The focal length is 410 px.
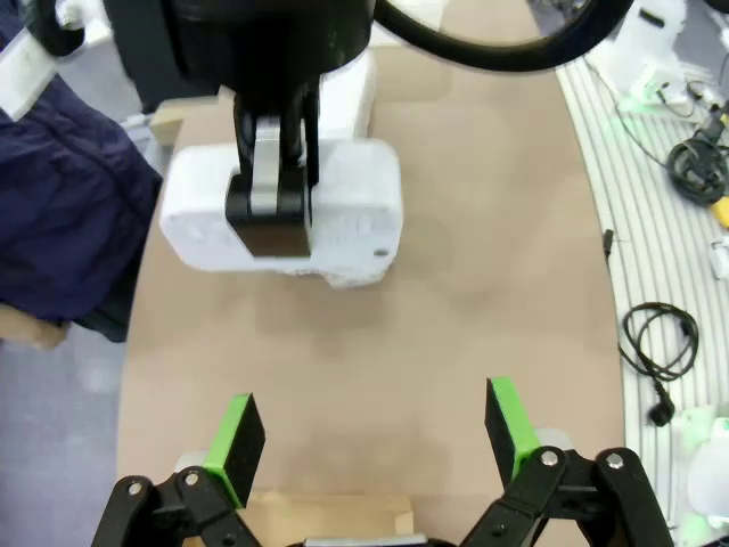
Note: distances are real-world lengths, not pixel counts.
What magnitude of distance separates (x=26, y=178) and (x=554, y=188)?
0.70 m

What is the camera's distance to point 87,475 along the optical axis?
1.28 metres

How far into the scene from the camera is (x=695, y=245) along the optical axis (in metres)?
0.59

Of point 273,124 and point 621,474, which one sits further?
point 273,124

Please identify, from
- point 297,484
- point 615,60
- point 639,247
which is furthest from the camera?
point 615,60

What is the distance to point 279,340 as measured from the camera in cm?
45.2

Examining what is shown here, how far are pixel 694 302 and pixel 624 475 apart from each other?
27.16 inches

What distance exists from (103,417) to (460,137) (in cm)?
162.8

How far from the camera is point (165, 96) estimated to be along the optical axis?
127 millimetres

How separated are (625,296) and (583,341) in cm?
22.3

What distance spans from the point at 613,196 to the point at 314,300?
0.55m

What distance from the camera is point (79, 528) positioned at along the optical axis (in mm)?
1194

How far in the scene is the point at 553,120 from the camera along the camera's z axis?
533mm

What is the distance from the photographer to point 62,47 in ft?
0.36

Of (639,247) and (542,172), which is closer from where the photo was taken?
(542,172)

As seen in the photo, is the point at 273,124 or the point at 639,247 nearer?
the point at 273,124

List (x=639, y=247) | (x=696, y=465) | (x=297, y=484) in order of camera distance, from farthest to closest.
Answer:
(x=639, y=247), (x=696, y=465), (x=297, y=484)

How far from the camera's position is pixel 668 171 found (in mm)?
646

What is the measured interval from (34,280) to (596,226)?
0.81 m

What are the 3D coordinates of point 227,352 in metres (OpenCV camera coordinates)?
(-0.162, 0.083, 0.451)

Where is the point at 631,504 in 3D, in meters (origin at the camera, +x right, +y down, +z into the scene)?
(0.058, 0.050, 0.069)

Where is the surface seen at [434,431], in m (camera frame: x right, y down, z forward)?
(0.068, 0.156, 0.406)

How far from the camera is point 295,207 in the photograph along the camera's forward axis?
0.16m
